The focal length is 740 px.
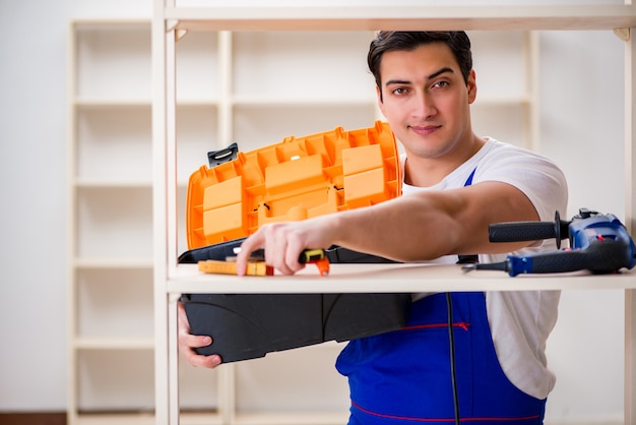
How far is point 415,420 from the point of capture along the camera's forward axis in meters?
1.40

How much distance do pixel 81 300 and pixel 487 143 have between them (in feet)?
9.84

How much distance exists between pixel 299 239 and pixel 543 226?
368 mm

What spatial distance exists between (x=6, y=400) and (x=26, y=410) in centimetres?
13

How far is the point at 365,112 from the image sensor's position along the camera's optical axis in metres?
4.00

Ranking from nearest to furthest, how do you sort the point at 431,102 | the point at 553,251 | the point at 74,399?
1. the point at 553,251
2. the point at 431,102
3. the point at 74,399

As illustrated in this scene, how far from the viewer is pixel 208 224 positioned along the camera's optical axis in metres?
1.53

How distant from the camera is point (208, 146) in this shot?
13.2 ft

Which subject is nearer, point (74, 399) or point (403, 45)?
point (403, 45)

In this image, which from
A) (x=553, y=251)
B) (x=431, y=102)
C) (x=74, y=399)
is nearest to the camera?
(x=553, y=251)

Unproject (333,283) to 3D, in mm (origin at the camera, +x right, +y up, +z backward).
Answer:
(20, -91, -951)

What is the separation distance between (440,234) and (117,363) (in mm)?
3269

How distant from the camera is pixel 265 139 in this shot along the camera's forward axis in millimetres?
4020

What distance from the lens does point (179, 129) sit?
157 inches

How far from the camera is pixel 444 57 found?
158cm

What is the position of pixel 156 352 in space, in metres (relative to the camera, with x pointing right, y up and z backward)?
(-0.22, -0.19, -1.01)

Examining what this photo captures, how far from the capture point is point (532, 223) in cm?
108

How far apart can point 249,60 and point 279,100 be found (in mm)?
442

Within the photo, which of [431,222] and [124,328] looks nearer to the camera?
[431,222]

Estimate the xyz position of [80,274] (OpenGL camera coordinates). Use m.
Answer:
(-1.29, -0.34, -4.02)

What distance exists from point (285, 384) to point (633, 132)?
3.13 meters

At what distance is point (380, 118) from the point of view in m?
3.79

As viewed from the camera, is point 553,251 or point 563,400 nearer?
point 553,251
